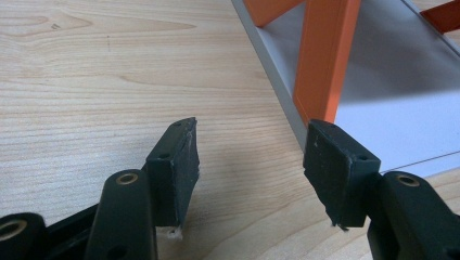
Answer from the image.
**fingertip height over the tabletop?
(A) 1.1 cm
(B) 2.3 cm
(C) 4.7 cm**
B

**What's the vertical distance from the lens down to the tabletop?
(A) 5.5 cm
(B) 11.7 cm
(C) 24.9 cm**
B

